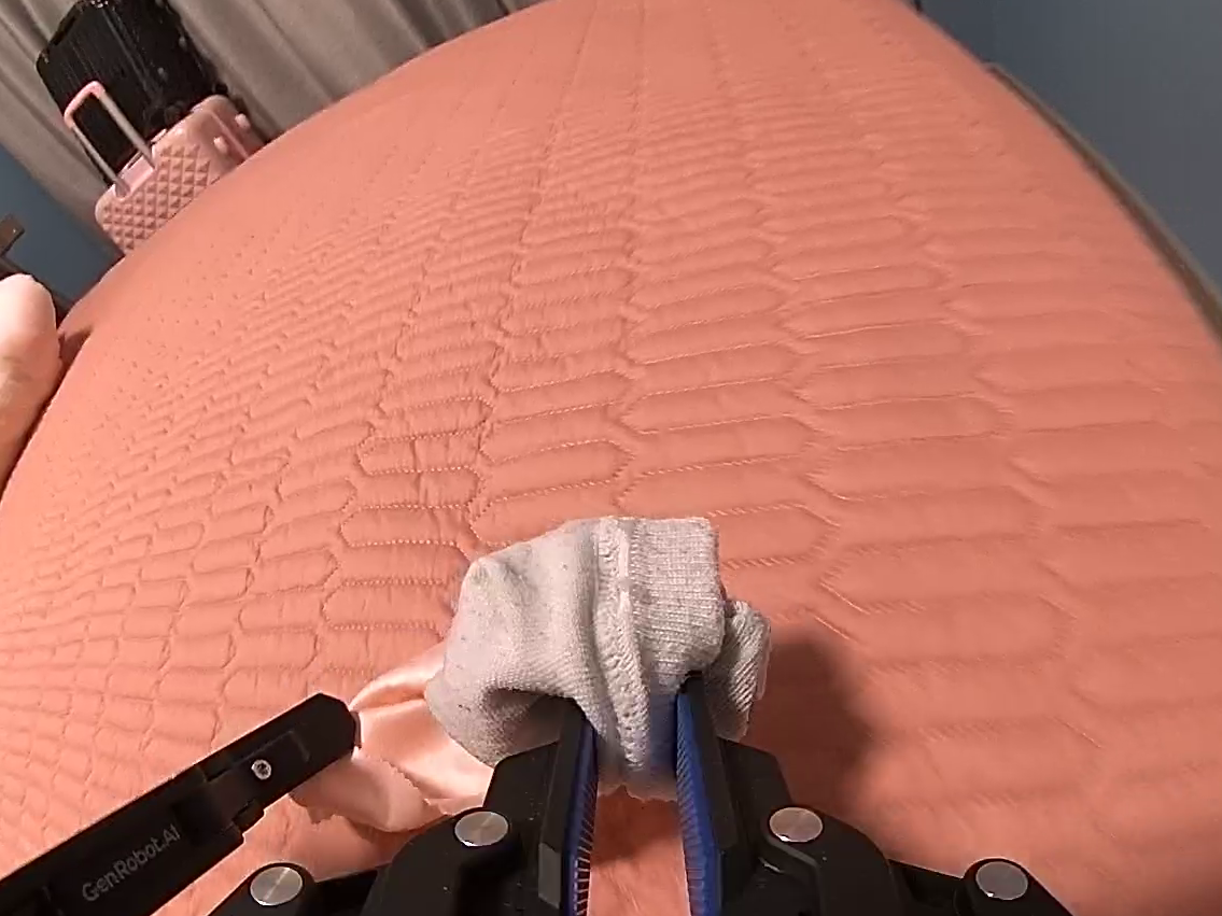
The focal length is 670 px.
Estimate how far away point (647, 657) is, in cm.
10.9
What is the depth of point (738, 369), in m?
0.231
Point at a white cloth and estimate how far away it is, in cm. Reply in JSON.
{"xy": [606, 611], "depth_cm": 11.1}
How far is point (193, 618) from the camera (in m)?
0.282
